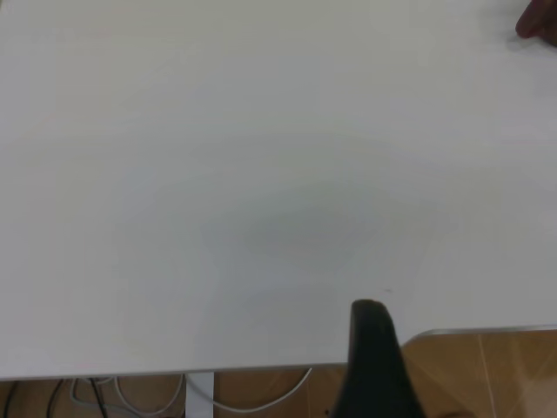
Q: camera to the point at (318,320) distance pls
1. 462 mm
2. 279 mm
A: 1
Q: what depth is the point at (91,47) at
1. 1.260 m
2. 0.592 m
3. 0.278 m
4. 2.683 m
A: 2
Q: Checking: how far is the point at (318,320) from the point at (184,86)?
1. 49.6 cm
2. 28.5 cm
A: 2
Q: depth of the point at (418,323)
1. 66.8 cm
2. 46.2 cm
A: 2
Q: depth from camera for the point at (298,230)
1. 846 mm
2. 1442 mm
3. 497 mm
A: 3
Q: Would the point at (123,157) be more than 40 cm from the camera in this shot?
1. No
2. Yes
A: 2
